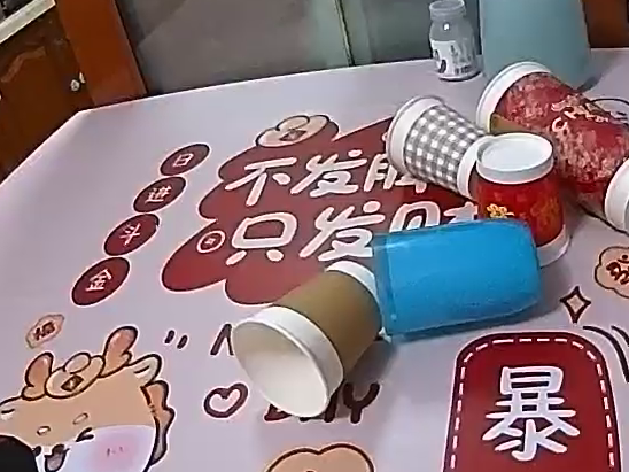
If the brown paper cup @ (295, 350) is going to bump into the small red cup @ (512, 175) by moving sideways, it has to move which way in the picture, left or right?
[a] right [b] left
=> [a] right
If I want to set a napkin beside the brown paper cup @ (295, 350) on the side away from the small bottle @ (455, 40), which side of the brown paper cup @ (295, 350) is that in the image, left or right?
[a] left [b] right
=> [a] left
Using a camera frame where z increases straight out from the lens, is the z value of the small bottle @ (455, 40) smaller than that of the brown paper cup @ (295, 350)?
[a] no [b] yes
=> [a] no
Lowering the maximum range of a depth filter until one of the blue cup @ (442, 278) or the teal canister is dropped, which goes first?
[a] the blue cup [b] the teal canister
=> [b] the teal canister
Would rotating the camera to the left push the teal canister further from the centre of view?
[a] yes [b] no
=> [a] yes
